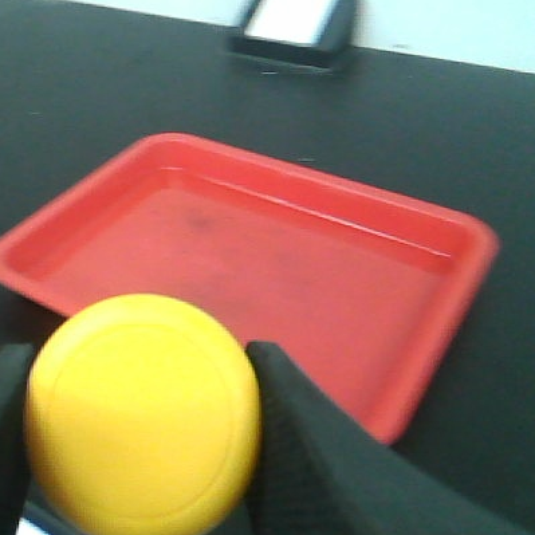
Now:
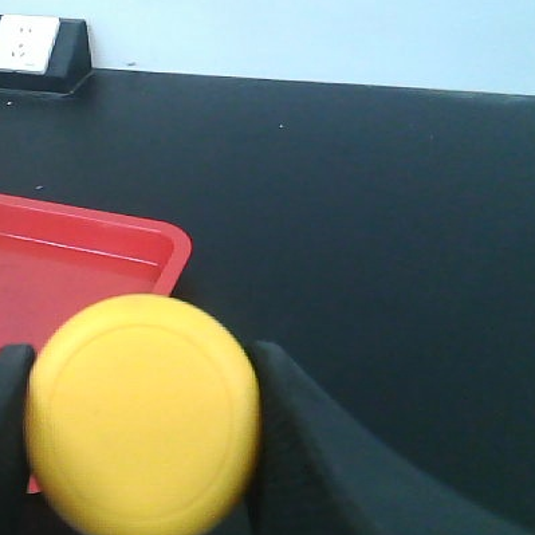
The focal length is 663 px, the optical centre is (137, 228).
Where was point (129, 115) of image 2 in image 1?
[399, 99]
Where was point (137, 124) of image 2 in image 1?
[408, 108]
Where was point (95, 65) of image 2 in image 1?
[357, 43]
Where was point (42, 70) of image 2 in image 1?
[308, 42]
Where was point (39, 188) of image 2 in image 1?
[306, 160]
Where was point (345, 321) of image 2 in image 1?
out of view
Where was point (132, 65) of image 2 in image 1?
[399, 46]
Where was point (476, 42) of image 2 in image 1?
out of view
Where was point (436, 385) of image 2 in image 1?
out of view
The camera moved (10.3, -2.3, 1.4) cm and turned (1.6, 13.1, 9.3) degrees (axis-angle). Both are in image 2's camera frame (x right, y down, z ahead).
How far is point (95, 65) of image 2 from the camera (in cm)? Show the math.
In image 1: (357, 43)
Lens distortion: small
With the camera's turn undone = (357, 43) rotated by (-1.6, -13.1, -9.3) degrees = (168, 51)
Disparity in x = 168 - 95 = 73 px
Pixels from centre = 168 - 137 = 31 px
Depth = (focal length * move right - pixels from centre * move ahead) / disparity = (663 * 10.3 - 31 * 1.4) / 73 = (6828.9 - 43.4) / 73 = 6785.5 / 73 = 93.0 cm
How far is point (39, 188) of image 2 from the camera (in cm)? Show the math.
In image 1: (306, 160)
Lens distortion: small
With the camera's turn undone = (306, 160) rotated by (-1.6, -13.1, -9.3) degrees = (140, 167)
Disparity in x = 140 - 39 = 101 px
Pixels from centre = 140 - 137 = 3 px
Depth = (focal length * move right - pixels from centre * move ahead) / disparity = (663 * 10.3 - 3 * 1.4) / 101 = (6828.9 - 4.2) / 101 = 6824.7 / 101 = 67.6 cm
